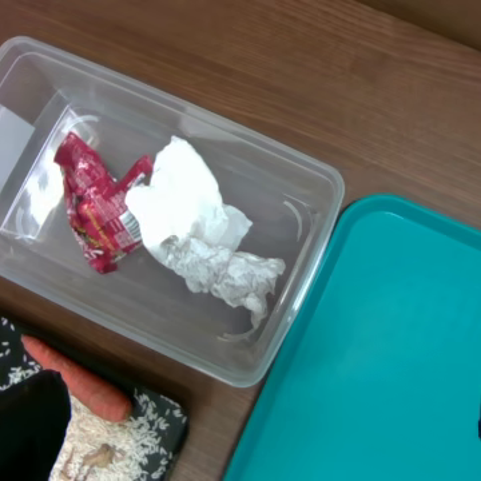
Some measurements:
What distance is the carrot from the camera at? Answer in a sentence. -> The camera sees the carrot at a depth of 398 millimetres.
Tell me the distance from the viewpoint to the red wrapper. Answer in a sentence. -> The red wrapper lies at roughly 409 millimetres from the camera.
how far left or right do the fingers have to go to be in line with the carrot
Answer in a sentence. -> The left/right displacement of the carrot relative to the tool tip is 165 millimetres left.
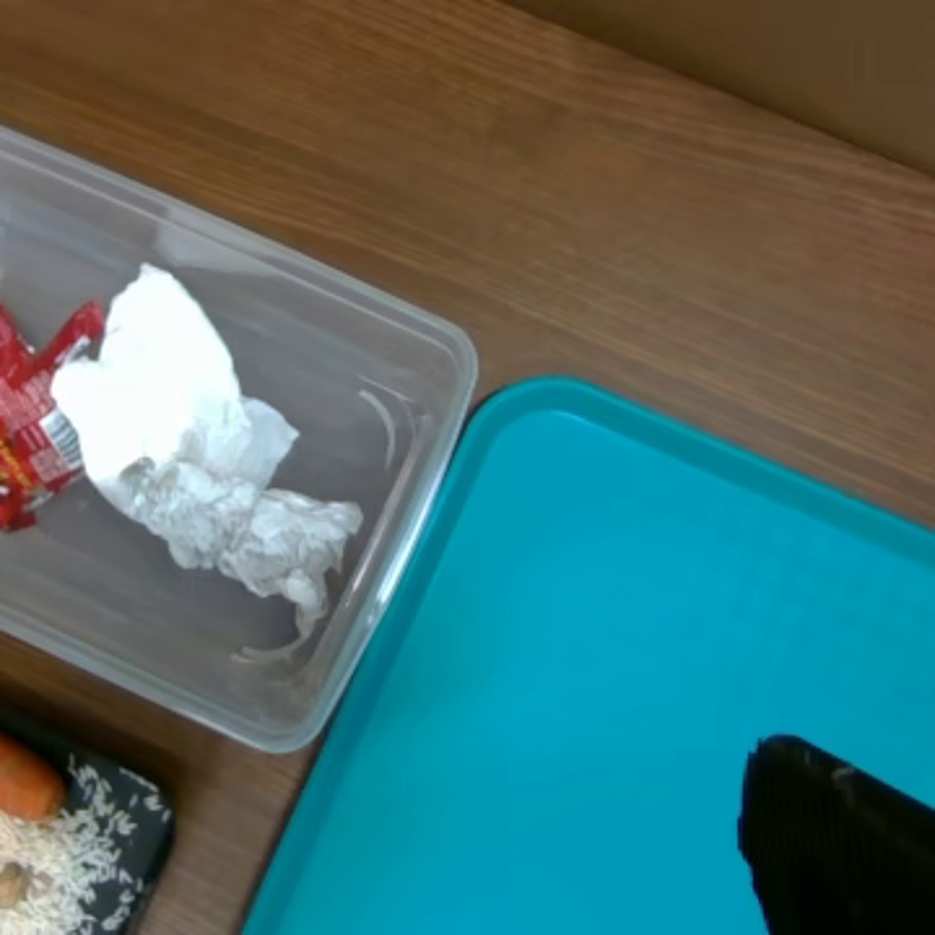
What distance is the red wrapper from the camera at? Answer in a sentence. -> The camera sees the red wrapper at a depth of 408 millimetres.
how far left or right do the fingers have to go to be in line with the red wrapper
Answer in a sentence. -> The left/right displacement of the red wrapper relative to the tool tip is 163 millimetres left.
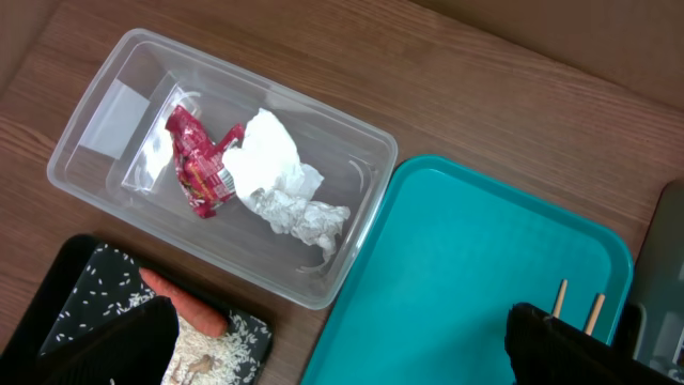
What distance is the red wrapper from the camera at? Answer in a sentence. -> The camera sees the red wrapper at a depth of 408 millimetres.
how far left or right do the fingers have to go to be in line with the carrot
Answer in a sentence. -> The left/right displacement of the carrot relative to the tool tip is 161 millimetres left.
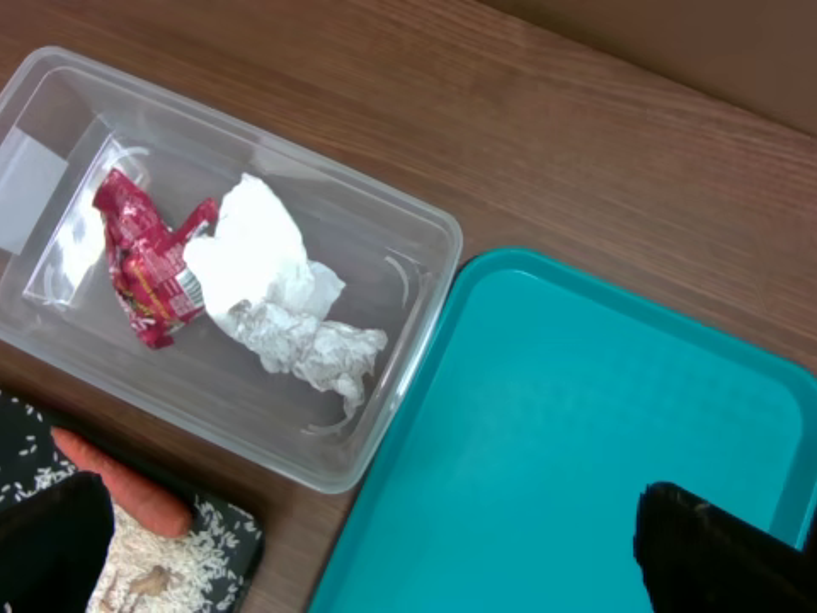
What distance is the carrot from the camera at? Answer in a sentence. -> The camera sees the carrot at a depth of 398 millimetres.
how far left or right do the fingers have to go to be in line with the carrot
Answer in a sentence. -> The left/right displacement of the carrot relative to the tool tip is 165 millimetres left.
